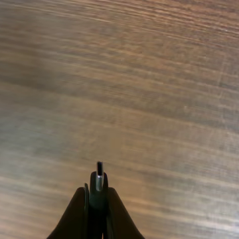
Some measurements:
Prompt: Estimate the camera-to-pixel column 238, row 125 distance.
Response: The depth is 5.4 in.

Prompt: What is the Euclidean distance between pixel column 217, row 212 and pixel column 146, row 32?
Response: The distance is about 5.0 in.

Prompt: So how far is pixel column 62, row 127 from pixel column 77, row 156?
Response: Looks like 0.9 in.

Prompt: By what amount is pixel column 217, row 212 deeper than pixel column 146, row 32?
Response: 1.1 in farther.

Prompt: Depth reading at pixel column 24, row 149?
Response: Somewhere near 5.7 in.

